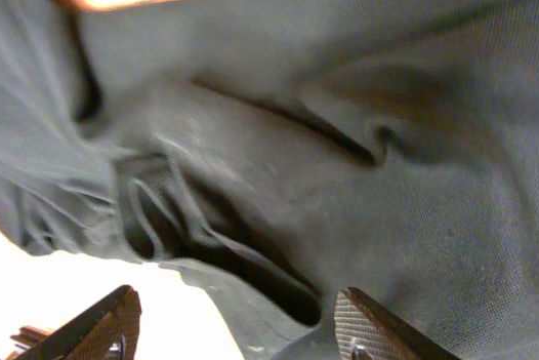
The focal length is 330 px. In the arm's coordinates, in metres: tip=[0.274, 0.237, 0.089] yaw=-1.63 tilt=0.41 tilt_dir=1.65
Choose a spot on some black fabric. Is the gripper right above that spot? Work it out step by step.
Black fabric: at (295, 147)
Spot straight below the gripper: (293, 201)
Error right in the picture ≈ -0.001 m
Error up in the picture ≈ 0.027 m
Picture right, in the arm's axes = (cos(yaw), sin(yaw)) = (cos(-1.63), sin(-1.63)) = (-0.059, -0.998)
Picture up, in the arm's axes = (-sin(yaw), cos(yaw)) = (0.998, -0.059)
Move = error right * picture right + error up * picture up = -0.001 * (-0.059, -0.998) + 0.027 * (0.998, -0.059) = (0.027, -0.001) m
Target = tip + move = (0.274, 0.237) + (0.027, -0.001) = (0.301, 0.236) m
Length of the move = sqrt(0.027^2 + (-0.001)^2) = 0.027 m
Lined up (within 0.02 m)? 0.027 >= 0.02, so no
